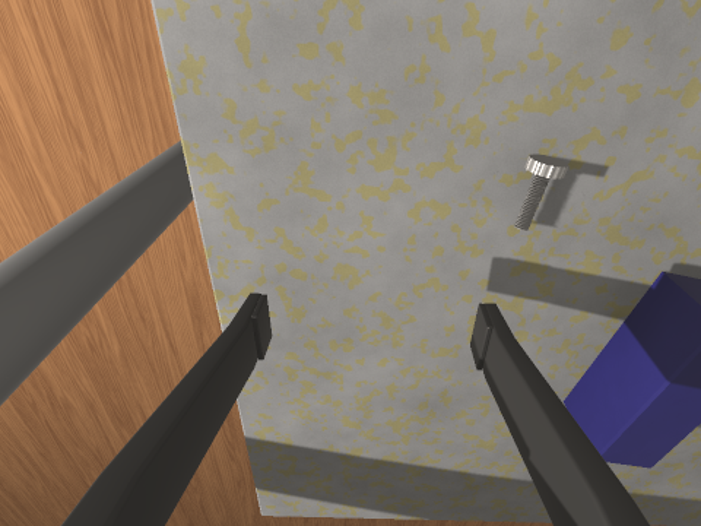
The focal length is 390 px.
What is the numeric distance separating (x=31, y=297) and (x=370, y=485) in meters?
0.36

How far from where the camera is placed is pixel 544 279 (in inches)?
9.33

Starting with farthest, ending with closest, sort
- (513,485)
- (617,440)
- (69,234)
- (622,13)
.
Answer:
(69,234) > (513,485) > (617,440) > (622,13)

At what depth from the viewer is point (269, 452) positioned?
347 millimetres

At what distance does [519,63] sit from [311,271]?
154mm

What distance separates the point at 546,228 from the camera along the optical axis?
8.59 inches

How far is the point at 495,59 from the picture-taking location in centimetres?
17.4

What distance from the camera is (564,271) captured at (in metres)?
0.23

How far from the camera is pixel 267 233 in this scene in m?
0.23

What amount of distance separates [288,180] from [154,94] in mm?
740

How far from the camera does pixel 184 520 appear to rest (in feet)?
5.75

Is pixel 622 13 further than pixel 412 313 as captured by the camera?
No

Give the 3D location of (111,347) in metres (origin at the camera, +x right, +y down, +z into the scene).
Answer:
(-0.698, 0.246, 1.181)

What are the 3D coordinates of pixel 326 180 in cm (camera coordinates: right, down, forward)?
(-1.2, -4.4, 20.9)

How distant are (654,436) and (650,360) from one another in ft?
0.18

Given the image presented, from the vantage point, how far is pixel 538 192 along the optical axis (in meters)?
0.19
